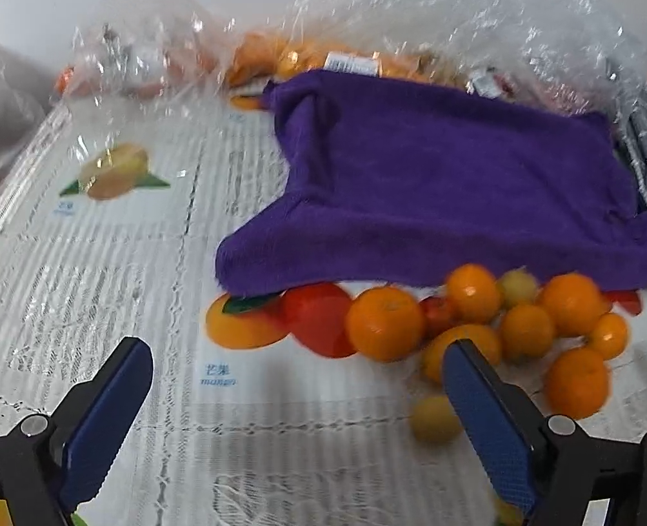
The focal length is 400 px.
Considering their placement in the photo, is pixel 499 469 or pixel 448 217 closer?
pixel 499 469

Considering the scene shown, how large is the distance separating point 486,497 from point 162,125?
35.6 centimetres

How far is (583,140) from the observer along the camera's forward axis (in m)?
0.362

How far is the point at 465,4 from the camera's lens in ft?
1.273

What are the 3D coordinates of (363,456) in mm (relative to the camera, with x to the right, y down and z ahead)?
(20, 90, 169)

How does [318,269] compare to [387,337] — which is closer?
[387,337]

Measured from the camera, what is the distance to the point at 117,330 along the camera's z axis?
19.2cm

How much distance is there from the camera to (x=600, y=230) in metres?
0.289

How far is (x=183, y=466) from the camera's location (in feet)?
0.505

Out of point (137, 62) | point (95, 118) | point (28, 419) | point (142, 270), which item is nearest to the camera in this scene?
point (28, 419)

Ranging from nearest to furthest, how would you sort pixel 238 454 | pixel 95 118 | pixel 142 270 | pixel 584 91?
pixel 238 454 < pixel 142 270 < pixel 95 118 < pixel 584 91

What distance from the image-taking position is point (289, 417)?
7.01 inches

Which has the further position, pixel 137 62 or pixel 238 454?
pixel 137 62

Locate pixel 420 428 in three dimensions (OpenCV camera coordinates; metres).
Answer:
(0.046, 0.077, 0.171)

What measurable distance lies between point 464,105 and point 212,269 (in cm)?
30.0

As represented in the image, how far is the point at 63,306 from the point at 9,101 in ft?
1.143

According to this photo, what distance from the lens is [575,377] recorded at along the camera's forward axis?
6.94 inches

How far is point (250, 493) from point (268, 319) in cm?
9.3

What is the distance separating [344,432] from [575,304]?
150mm

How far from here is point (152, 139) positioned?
0.305m

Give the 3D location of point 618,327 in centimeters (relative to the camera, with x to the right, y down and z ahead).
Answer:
(19.0, 4.5, 20.1)

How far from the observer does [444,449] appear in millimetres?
174

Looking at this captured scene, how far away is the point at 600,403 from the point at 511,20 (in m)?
0.436
